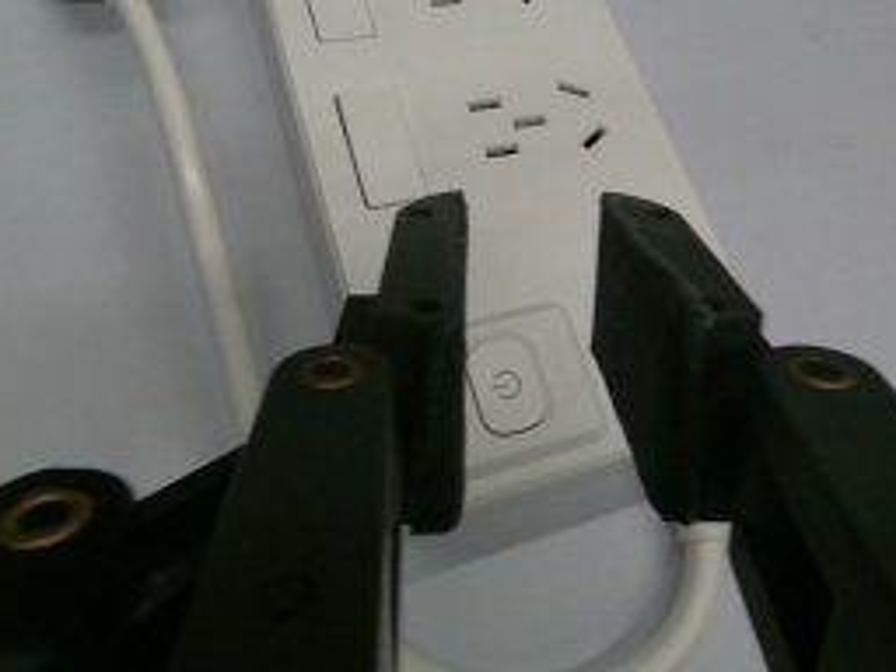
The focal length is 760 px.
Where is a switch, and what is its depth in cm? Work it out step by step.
Position in the image: (509, 383)
Endpoints: (491, 340), (524, 428)
Size in pixels = √((524 - 491)² + (428 - 340)²) = 94 px
True size ≈ 1.8 cm
Distance = focal length × true size / size in pixels = 760 × 1.8 / 94 = 14.6 cm
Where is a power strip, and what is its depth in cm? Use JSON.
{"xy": [467, 85], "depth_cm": 17.7}
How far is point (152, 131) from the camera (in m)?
0.18
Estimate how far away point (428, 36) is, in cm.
18.2
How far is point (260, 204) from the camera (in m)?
0.18
